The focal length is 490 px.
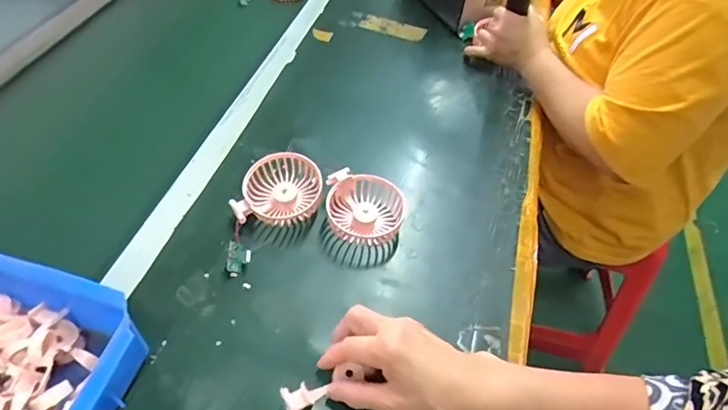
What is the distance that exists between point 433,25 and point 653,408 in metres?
0.691

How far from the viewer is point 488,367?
1.334 feet

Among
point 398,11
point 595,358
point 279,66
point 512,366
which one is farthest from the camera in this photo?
point 595,358

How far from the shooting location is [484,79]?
791 mm

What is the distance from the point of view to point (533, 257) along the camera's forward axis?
0.552 metres

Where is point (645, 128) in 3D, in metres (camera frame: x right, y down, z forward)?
(0.320, -0.087, 0.553)

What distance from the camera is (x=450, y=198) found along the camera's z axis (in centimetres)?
60.2

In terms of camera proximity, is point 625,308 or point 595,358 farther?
point 595,358

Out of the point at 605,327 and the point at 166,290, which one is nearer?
the point at 166,290

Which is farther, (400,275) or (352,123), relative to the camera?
(352,123)

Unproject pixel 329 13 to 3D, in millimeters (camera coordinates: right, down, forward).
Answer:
(-59, -326, 827)

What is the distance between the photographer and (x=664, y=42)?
0.542 metres

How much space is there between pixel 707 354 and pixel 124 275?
1702mm

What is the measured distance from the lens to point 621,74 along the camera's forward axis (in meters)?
0.586

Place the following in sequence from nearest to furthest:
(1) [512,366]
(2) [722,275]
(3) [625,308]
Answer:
1. (1) [512,366]
2. (3) [625,308]
3. (2) [722,275]

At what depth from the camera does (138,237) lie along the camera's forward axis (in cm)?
56.2

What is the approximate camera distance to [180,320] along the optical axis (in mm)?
478

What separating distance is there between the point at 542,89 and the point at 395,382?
0.514 metres

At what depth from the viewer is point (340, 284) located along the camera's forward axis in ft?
1.718

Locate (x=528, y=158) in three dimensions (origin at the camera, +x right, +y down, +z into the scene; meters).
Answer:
(0.225, -0.063, 0.665)

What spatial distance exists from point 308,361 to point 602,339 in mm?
866

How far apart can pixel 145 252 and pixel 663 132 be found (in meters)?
0.597

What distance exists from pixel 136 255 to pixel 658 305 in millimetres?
1485
